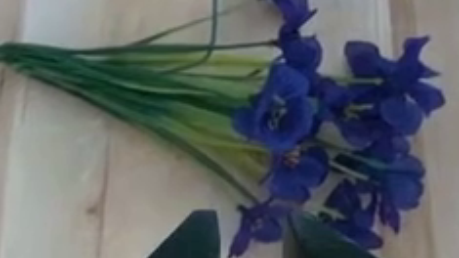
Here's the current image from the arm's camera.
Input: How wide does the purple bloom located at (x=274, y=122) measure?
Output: 2.3 centimetres or so.
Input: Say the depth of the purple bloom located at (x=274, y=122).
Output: Around 23.4 centimetres.
